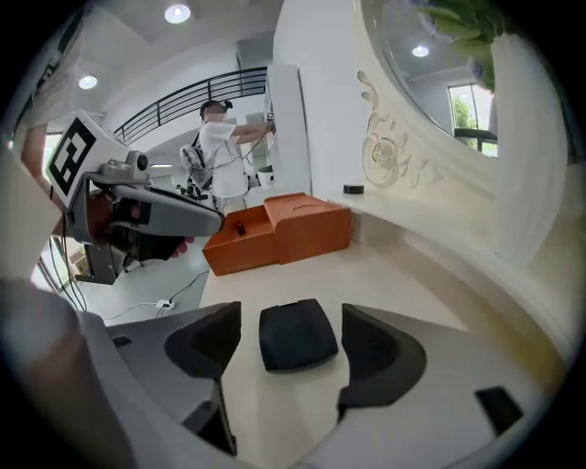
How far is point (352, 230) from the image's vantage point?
27.0 cm

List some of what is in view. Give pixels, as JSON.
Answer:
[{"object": "compact", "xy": [295, 335]}]

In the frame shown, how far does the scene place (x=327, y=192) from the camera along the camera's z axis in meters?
0.87

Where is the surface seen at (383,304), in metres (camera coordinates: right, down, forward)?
(0.117, 0.083, 0.143)

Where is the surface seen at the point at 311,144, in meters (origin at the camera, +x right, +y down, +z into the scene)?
(0.176, -0.727, 0.952)

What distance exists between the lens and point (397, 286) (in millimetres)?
160

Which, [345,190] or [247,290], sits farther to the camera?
[345,190]

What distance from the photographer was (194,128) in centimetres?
218.6

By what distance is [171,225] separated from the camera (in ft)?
0.32

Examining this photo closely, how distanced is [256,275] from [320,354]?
0.525 feet

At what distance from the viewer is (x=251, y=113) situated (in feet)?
7.38

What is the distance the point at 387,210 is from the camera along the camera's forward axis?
187mm

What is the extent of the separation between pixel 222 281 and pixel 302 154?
46.10 inches

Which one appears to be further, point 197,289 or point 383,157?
point 197,289

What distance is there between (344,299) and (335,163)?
0.70 metres

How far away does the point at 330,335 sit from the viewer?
0.10 metres

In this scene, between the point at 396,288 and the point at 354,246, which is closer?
the point at 396,288

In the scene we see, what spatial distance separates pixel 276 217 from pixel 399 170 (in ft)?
0.91
